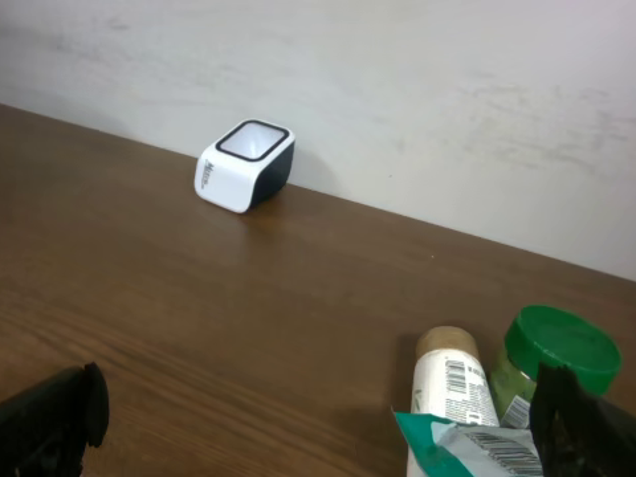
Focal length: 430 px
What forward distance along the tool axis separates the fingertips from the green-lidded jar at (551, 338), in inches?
6.0
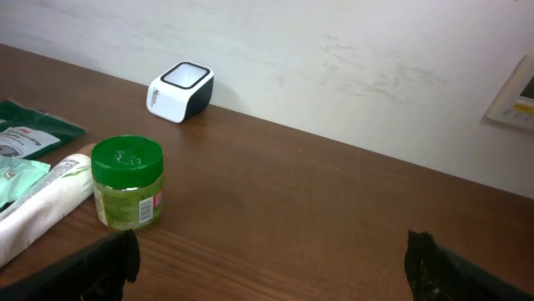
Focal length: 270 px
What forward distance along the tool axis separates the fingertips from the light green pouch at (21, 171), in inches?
6.4
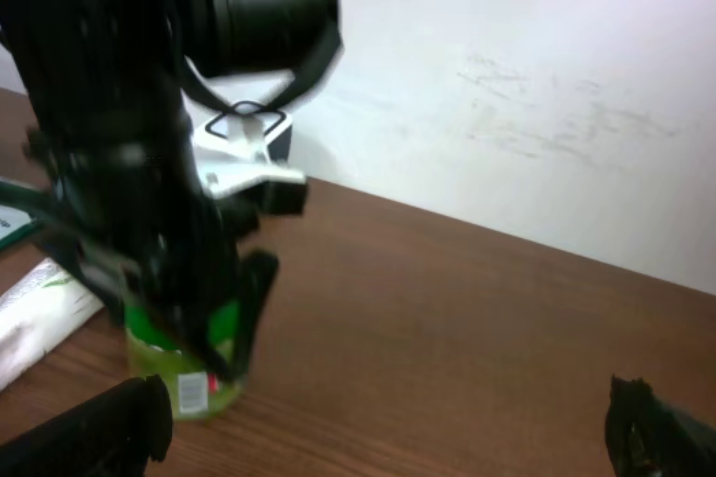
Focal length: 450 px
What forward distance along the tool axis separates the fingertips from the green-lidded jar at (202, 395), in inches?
4.7
